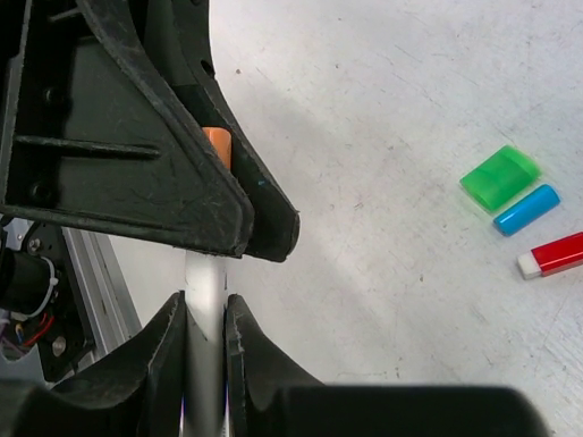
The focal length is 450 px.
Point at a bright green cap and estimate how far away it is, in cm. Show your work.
Position in the image: (507, 173)
Opposite edges: (487, 159), (515, 196)
Span in the image = √((515 - 487)² + (196 - 159)²) = 46 px
Physical span ≈ 2.6 cm
Depth = focal length · physical span / span in the image = 450 · 2.6 / 46 = 25.4 cm
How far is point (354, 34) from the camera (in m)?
0.352
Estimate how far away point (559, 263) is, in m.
0.216
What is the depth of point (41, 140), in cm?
13.0
